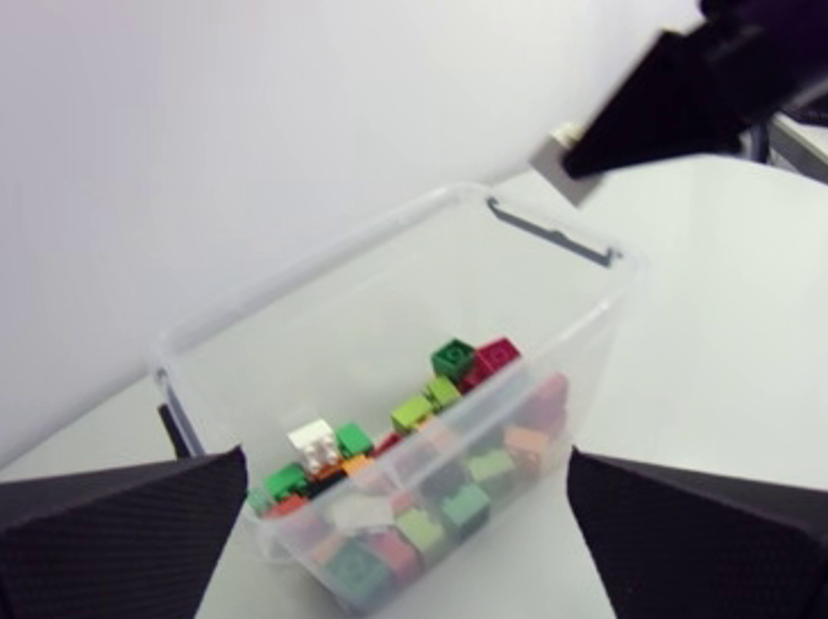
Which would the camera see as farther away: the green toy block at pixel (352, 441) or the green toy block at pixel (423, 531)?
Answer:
green toy block at pixel (352, 441)
